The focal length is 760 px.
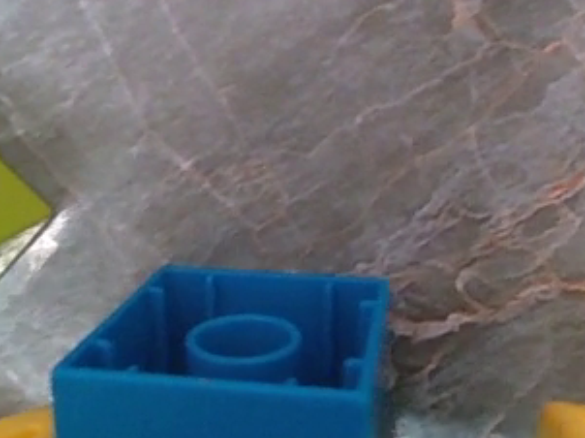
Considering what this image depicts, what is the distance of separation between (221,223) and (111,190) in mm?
16

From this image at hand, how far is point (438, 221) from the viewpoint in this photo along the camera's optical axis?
9.6 cm

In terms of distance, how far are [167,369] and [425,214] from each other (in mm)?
37

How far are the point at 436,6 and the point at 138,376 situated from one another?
0.054 m

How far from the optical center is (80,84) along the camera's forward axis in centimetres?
10.1

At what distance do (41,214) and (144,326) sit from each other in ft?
0.082

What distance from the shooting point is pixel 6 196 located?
101 millimetres

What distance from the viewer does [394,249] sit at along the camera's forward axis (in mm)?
98

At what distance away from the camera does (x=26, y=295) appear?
0.111 m

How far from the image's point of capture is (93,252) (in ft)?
0.350

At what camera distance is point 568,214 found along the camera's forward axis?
9.3cm

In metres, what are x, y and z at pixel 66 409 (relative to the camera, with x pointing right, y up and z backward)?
(-0.021, -0.018, -0.075)

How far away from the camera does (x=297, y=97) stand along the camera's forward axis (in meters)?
0.096

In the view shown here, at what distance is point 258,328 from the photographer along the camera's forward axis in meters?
0.087

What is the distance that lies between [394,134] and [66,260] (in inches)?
1.93

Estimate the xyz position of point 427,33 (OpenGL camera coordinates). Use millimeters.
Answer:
(16, 23, -90)

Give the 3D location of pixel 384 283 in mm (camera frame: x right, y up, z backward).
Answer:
(11, -7, -89)
